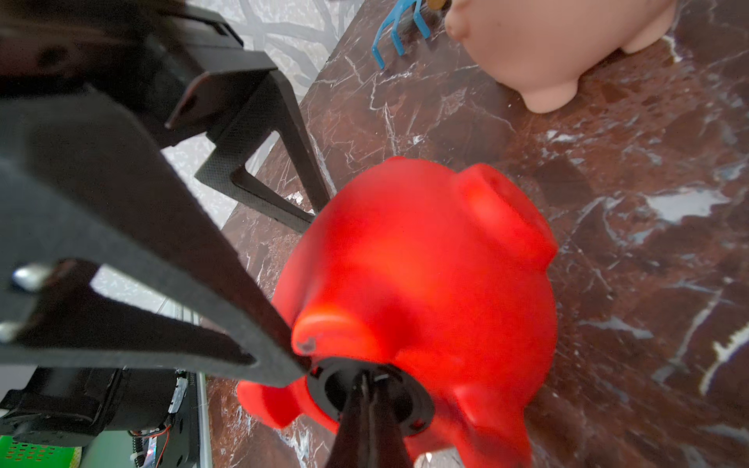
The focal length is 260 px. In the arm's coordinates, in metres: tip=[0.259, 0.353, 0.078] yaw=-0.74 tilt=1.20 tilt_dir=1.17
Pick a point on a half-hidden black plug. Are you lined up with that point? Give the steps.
Half-hidden black plug: at (410, 409)
Going straight down, the gripper lands at: (367, 386)
Error right in the picture ≈ 0.015 m
Error up in the picture ≈ -0.007 m
Picture right, in the arm's axes = (cos(yaw), sin(yaw)) = (cos(-0.74), sin(-0.74)) = (0.738, -0.674)
Picture up, in the arm's axes = (-sin(yaw), cos(yaw)) = (0.674, 0.738)
Move = error right × picture right + error up × picture up = 0.015 × (0.738, -0.674) + (-0.007) × (0.674, 0.738) = (0.006, -0.015) m
New position = tip + move = (0.259, 0.353) + (0.006, -0.015) = (0.265, 0.338) m
Length of the move = √(0.006² + (-0.015)²) = 0.016 m
Lined up (within 0.02 m)? 0.016 < 0.02, so yes
